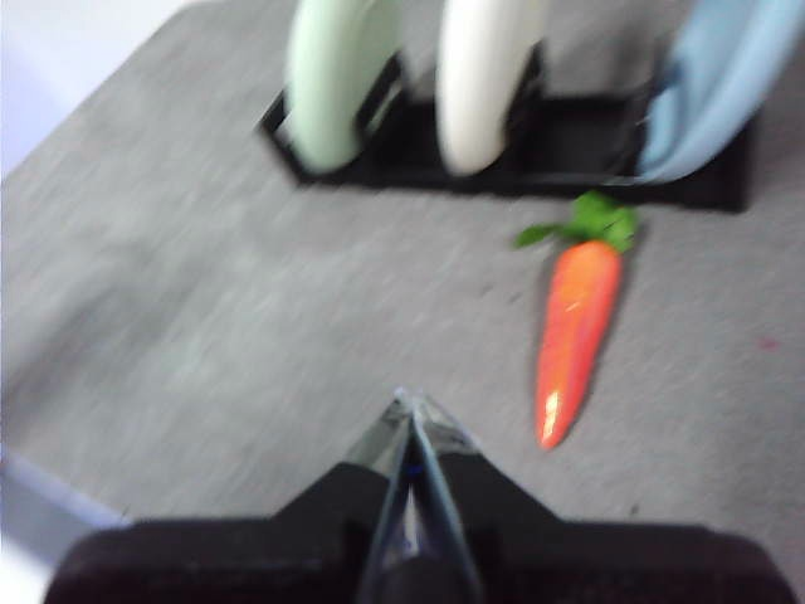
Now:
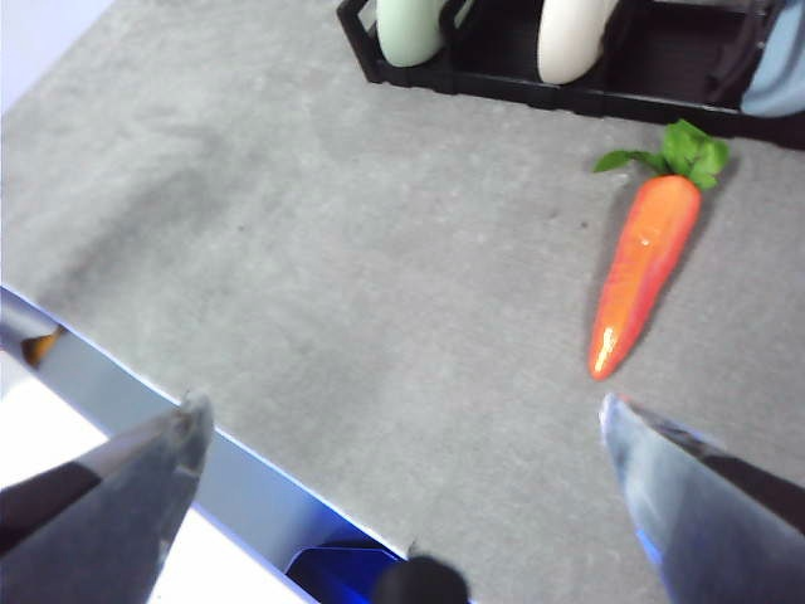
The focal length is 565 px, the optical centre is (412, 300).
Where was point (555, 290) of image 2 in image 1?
[495, 362]
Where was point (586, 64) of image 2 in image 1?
[496, 152]
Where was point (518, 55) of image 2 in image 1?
[434, 151]
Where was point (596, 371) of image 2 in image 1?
[547, 439]
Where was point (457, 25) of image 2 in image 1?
[372, 130]
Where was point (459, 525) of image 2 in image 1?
out of view
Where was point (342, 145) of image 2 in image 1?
[277, 246]
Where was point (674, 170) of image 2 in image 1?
[591, 237]
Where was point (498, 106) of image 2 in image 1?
[421, 197]
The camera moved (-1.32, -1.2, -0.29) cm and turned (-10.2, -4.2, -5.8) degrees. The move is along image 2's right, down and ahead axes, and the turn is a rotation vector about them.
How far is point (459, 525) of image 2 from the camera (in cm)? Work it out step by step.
Match in image 1: out of view, so can't triangulate
Estimated depth: about 34.1 cm
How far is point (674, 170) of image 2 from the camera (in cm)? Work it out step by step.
Match in image 1: (591, 237)
Lens distortion: small
Without the rotation = (591, 237) rotated by (10.2, 4.2, 5.8) degrees = (656, 151)
Shift in y = 151 - 170 = -19 px
Pixels from centre = 151 - 300 = -149 px
Depth = (focal length * move down - pixels from centre * move ahead) / shift = (565 * (-1.2) - (-149) * (-0.29)) / (-19) = (-678 - 43.21) / (-19) = -721.21 / (-19) = 38.0 cm
